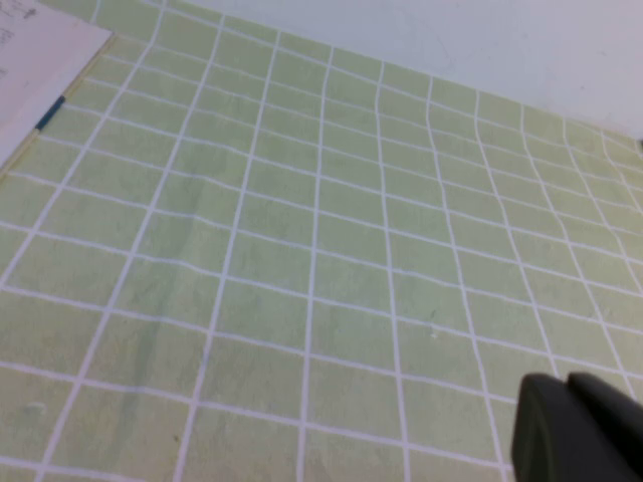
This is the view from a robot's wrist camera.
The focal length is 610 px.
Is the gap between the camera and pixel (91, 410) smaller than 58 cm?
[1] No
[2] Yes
[2]
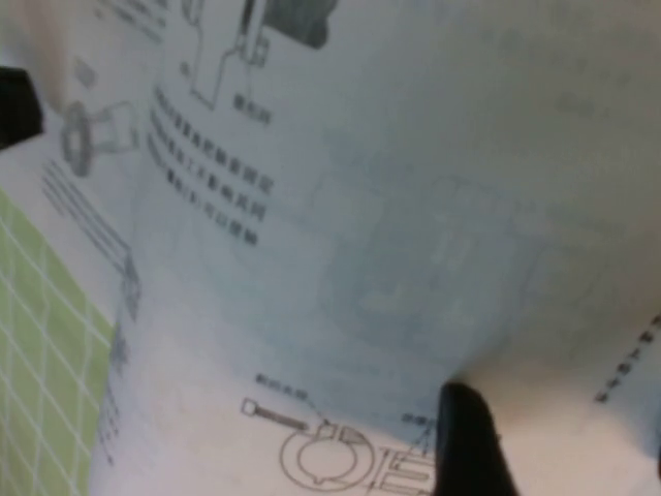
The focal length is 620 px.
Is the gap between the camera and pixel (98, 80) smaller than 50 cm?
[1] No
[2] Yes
[2]
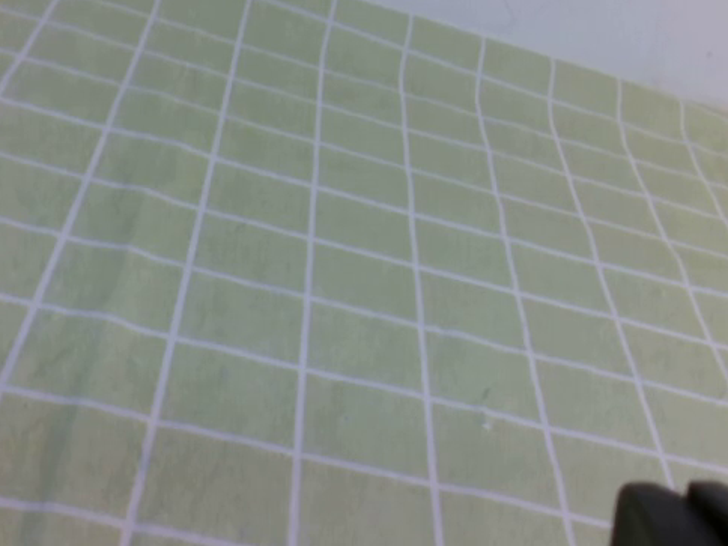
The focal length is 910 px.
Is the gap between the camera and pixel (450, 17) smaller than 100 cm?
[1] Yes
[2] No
[1]
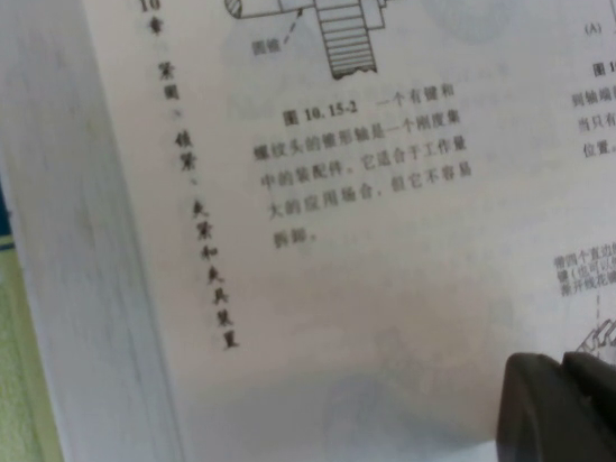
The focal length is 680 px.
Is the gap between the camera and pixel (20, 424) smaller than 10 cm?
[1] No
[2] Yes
[1]
